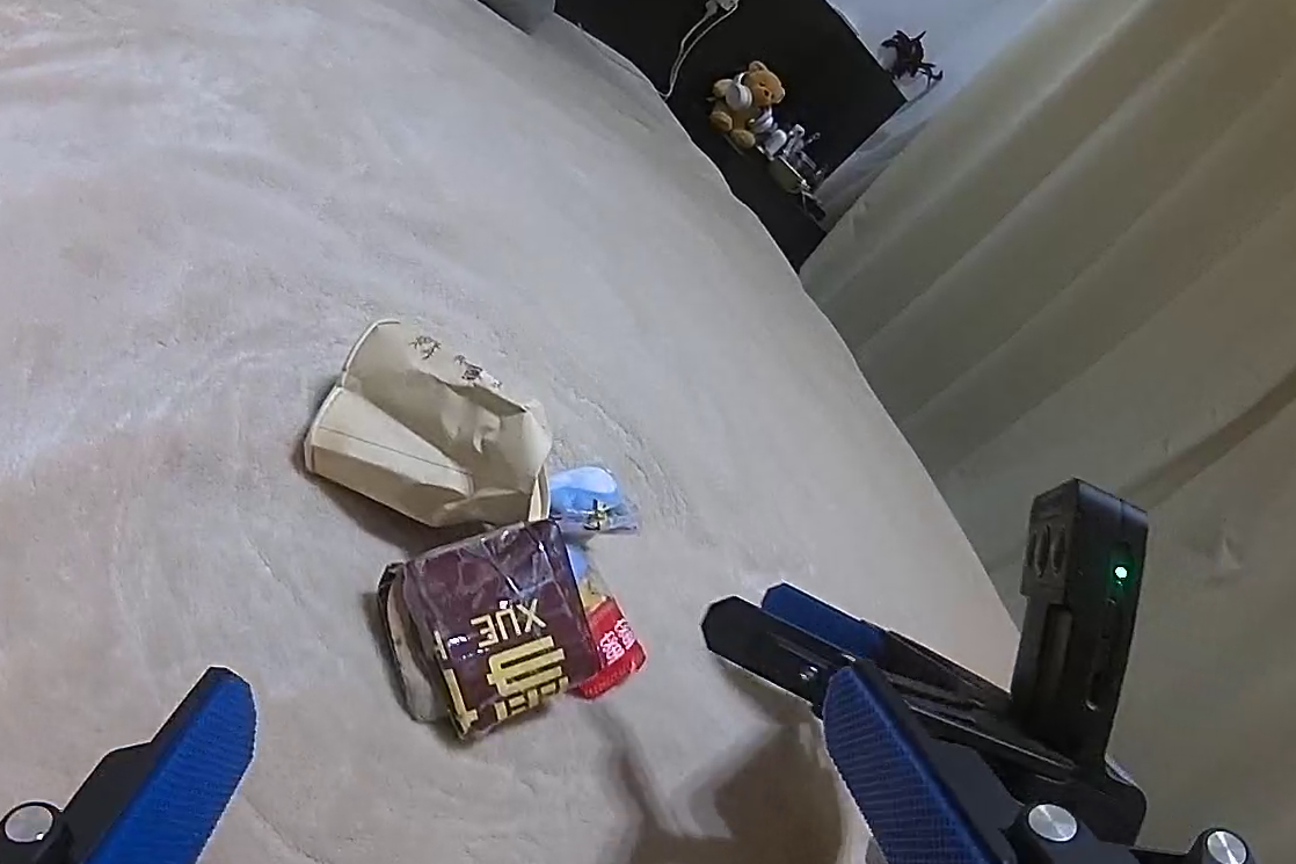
Would it be wrong to call the beige paper bag @ 414,429 the smaller one compared with the teddy bear? Answer: no
Would the teddy bear slide through a gap that the beige paper bag @ 414,429 only barely fits through? Answer: no
